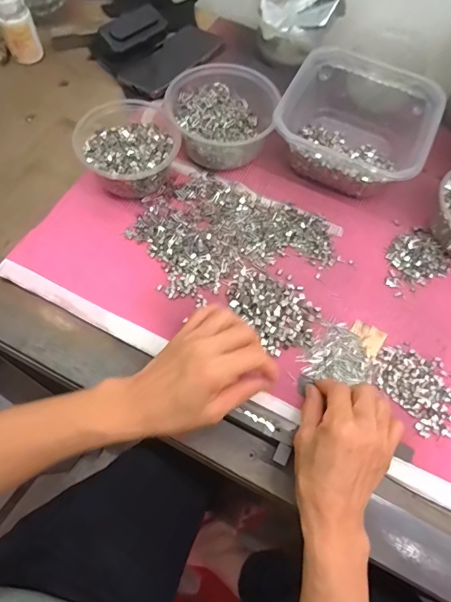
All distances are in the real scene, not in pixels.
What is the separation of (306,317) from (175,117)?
27.8cm

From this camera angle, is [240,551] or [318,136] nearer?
[318,136]

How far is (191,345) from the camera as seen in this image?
0.34 metres

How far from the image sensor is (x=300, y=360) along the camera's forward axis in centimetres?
41.9

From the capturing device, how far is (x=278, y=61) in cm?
59.9

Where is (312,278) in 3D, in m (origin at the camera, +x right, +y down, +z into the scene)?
(0.097, -0.025, 0.460)

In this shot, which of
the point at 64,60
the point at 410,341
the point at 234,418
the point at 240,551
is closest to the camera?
the point at 234,418

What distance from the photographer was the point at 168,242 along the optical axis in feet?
1.52

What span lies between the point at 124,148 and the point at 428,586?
51.2cm

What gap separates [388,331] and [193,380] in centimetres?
23.5

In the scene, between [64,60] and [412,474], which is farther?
[64,60]

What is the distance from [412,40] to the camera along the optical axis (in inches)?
21.96

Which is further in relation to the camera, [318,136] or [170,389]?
[318,136]

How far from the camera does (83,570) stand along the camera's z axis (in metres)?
0.50

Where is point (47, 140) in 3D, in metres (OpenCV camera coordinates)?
(-0.236, -0.212, 0.544)

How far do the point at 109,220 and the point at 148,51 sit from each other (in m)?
0.33

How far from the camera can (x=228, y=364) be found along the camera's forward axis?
0.33 m

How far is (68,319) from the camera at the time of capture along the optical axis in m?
0.43

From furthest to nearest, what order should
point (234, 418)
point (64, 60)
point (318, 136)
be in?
point (64, 60) → point (318, 136) → point (234, 418)

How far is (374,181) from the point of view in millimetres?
471

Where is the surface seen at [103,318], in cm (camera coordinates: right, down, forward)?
(-12.8, 1.8, 43.2)

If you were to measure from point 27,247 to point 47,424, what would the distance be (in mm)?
220

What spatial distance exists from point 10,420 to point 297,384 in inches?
10.01
